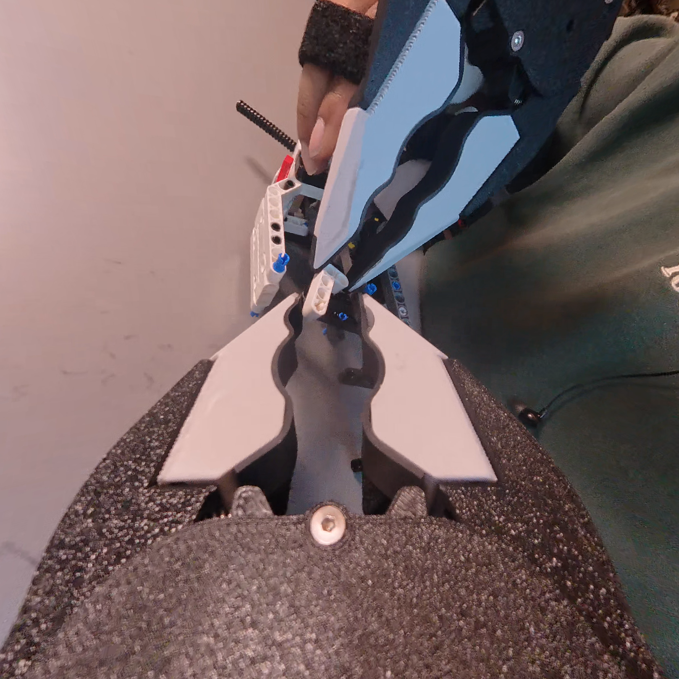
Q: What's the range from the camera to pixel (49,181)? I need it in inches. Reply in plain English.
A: Roughly 5.4 in from the viewpoint.
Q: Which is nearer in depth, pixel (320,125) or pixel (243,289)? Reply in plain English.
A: Pixel (320,125) is nearer the lens.
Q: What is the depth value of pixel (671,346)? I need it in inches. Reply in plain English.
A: Close to 7.3 in.
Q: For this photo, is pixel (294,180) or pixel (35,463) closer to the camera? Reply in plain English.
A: Pixel (35,463), I think.
